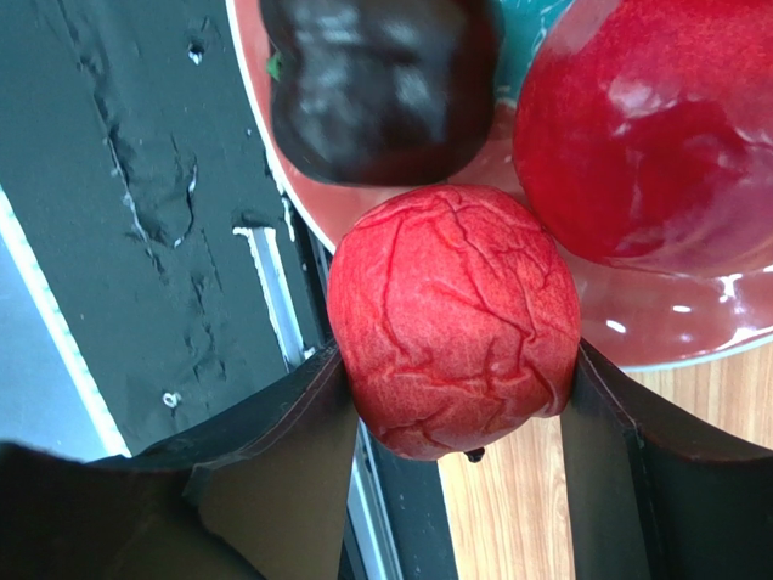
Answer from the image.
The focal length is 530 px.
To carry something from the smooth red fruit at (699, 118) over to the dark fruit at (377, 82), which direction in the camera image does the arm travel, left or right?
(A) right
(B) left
B
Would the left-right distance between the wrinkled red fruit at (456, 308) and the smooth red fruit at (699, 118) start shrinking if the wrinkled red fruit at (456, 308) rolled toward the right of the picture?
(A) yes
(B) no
A
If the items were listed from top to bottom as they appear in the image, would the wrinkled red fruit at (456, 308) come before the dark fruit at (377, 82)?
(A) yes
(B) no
B
